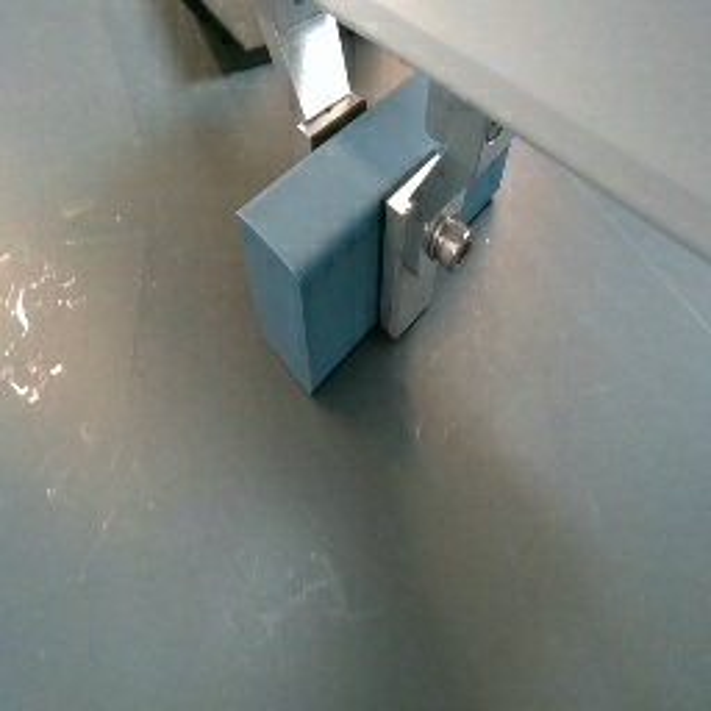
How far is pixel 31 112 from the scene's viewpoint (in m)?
0.19

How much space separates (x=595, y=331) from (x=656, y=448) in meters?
0.03

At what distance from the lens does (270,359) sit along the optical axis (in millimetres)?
139

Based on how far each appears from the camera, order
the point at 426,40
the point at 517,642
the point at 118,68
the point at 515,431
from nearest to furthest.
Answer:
the point at 426,40, the point at 517,642, the point at 515,431, the point at 118,68

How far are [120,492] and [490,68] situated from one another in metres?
0.12

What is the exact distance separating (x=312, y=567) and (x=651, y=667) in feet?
0.28

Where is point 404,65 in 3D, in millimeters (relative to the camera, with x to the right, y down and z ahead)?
(28, -108, 214)

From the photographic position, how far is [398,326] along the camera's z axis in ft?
0.46

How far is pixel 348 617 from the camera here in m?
0.11

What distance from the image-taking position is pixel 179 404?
0.13m

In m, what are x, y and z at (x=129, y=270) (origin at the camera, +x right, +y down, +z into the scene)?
(-0.078, -0.023, 0.154)

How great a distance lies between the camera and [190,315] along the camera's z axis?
0.479 ft

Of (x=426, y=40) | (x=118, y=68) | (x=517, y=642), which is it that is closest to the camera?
(x=426, y=40)

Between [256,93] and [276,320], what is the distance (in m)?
0.11

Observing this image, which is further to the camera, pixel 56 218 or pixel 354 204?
pixel 56 218

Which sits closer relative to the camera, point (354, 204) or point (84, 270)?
point (354, 204)

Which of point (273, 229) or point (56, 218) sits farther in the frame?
point (56, 218)

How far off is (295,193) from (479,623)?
9.7cm

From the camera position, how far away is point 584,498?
0.12 m

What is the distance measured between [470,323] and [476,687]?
81 millimetres

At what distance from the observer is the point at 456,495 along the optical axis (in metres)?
0.12

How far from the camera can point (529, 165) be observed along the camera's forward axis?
0.18m

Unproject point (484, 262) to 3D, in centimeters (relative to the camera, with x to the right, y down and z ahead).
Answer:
(5.0, -2.6, 15.8)
